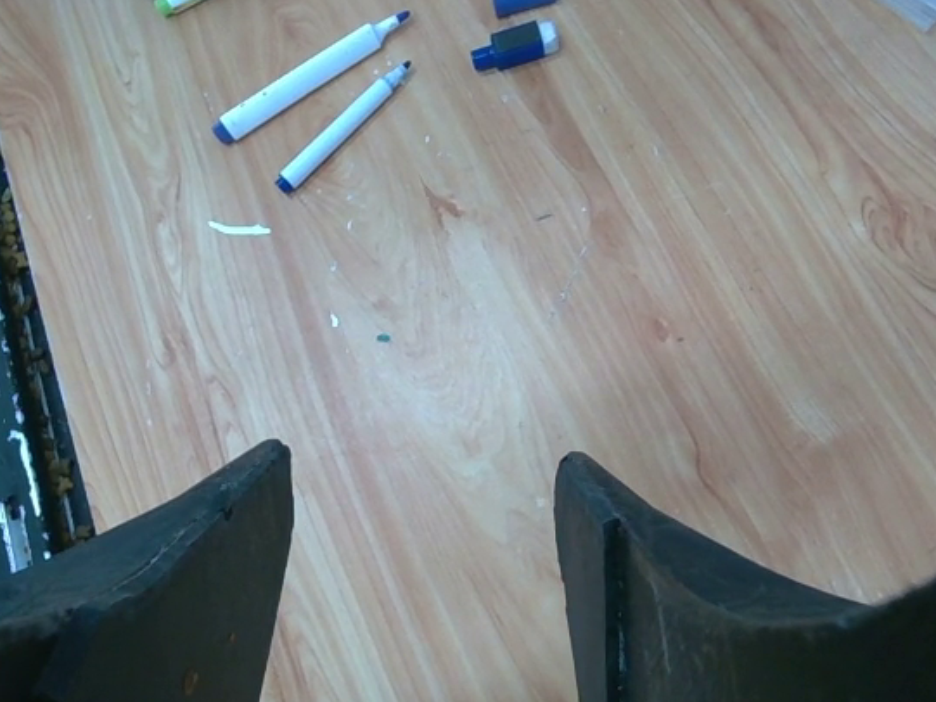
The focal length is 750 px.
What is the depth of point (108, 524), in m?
0.332
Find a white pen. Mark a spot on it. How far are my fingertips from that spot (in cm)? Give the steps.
Where the fingertips would meet: pixel (421, 466), depth ≈ 14.9 cm
White pen: pixel (369, 102), depth ≈ 35.3 cm
Forward = object depth − fingertip depth = 35.3 − 14.9 = 20.4 cm
Right of the fingertips ≈ -3.3 cm
Down from the fingertips ≈ -14.8 cm
Total distance = √(forward² + right² + down²) = √(20.4² + (-3.3)² + (-14.8)²) = 25.4 cm
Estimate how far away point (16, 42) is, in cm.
42.1
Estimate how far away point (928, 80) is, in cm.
30.5
